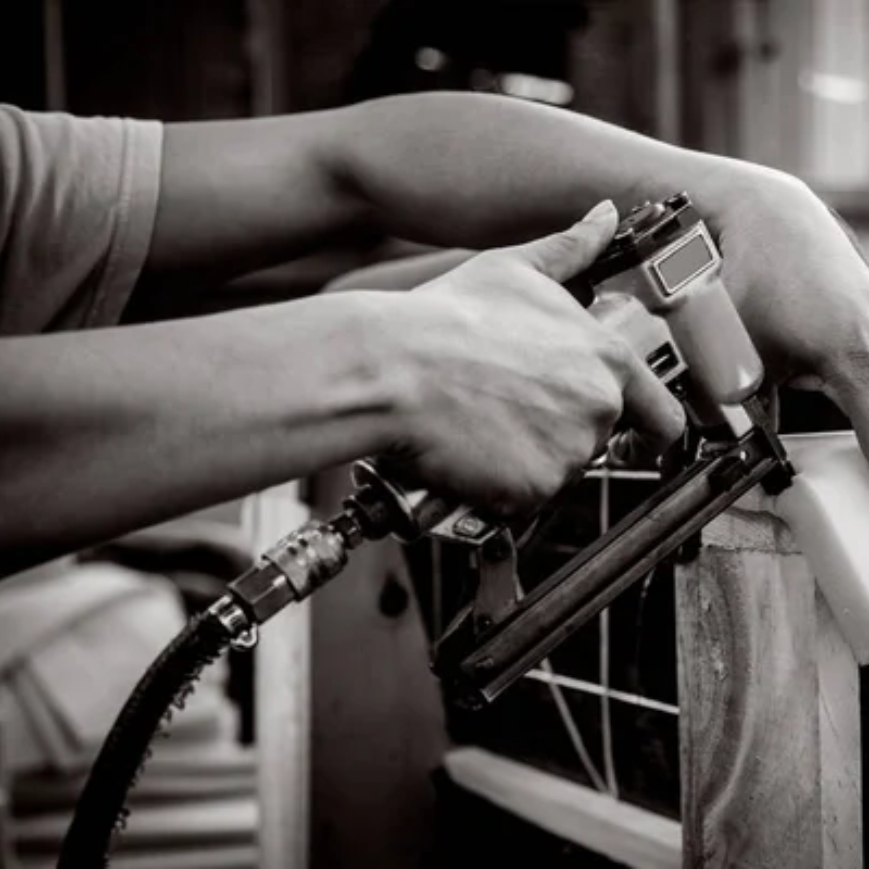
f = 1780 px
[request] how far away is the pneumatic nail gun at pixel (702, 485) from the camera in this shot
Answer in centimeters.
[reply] Depth: 80.6cm.
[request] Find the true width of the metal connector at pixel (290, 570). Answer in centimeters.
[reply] Just about 2.5cm.
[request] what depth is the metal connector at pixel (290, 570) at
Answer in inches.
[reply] It's 29.1in away.
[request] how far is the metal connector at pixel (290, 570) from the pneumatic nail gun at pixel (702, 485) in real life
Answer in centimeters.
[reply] Roughly 18.9cm in a straight line.
